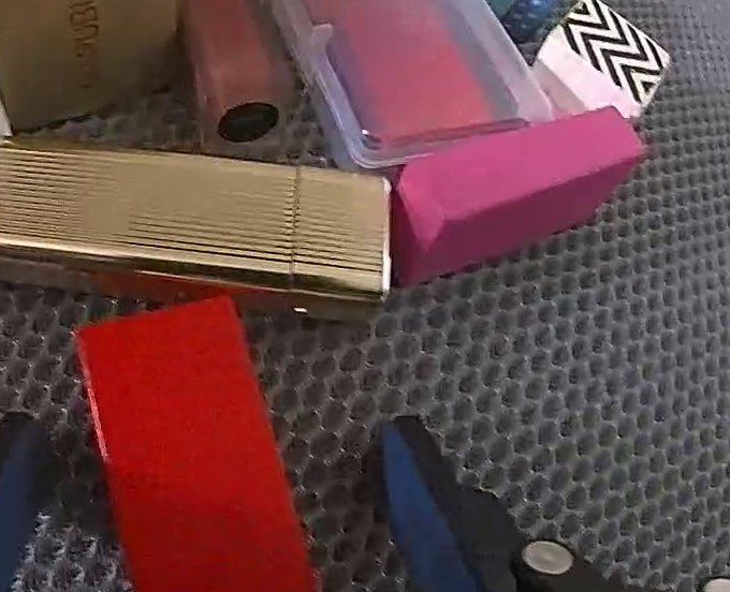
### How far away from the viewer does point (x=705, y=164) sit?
208 mm

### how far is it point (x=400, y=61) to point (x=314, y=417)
89 mm

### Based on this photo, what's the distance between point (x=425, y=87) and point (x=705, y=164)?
117 mm

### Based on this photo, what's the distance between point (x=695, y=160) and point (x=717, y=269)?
42 mm

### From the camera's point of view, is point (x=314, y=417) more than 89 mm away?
yep

